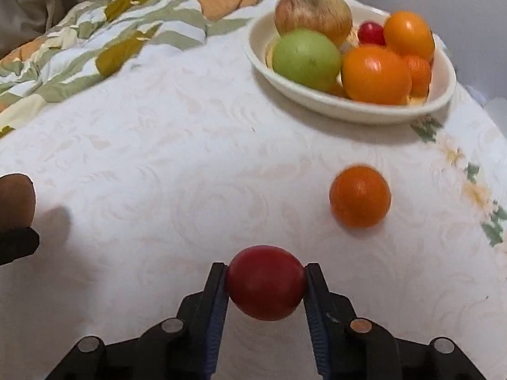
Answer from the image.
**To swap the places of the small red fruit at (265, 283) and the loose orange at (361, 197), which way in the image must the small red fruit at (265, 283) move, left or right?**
right

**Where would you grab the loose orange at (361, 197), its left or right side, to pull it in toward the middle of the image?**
left

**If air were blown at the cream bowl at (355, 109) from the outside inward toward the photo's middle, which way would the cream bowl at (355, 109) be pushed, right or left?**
left

